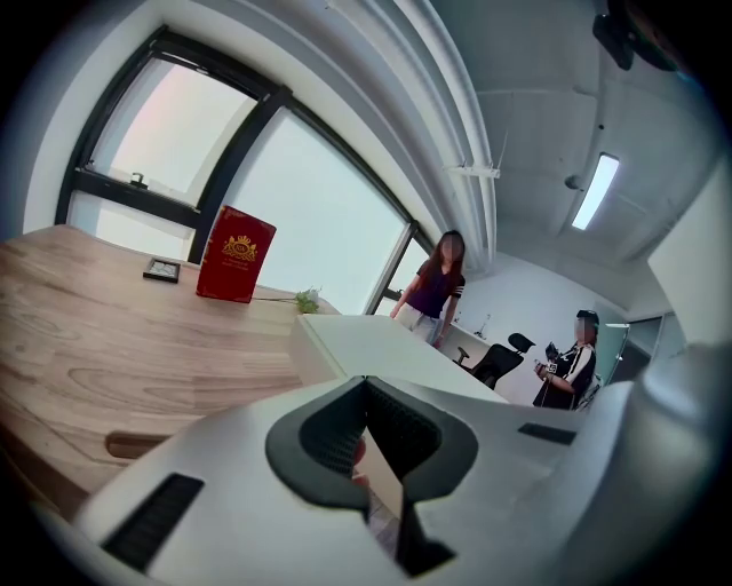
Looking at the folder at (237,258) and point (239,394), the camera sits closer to point (239,394).
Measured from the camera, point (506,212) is 2.45 m away.
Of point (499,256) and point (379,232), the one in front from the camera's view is point (379,232).
